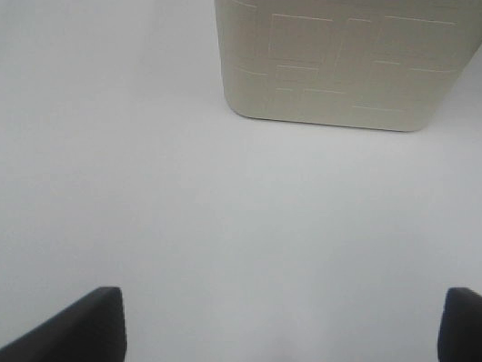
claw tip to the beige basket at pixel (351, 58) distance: 28.8 centimetres
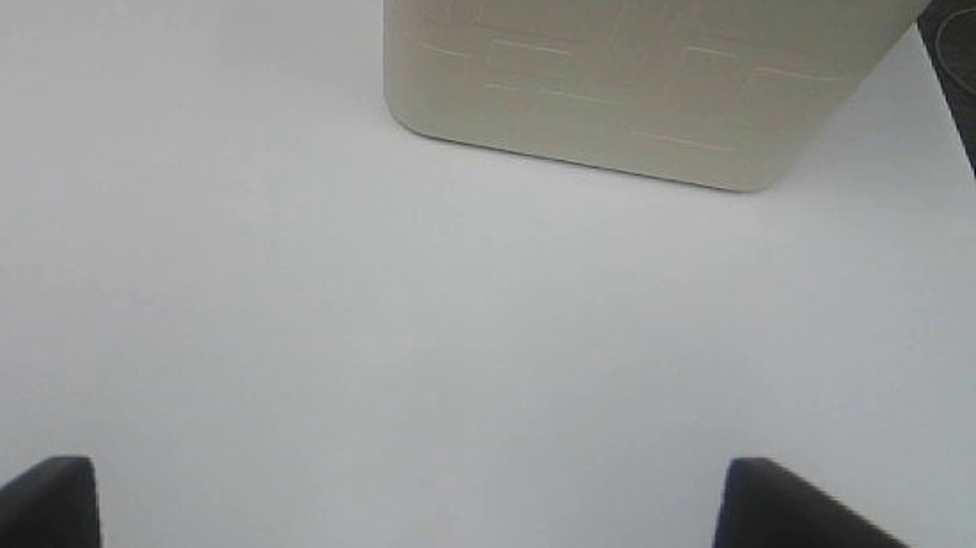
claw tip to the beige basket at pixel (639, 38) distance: 29.0 centimetres
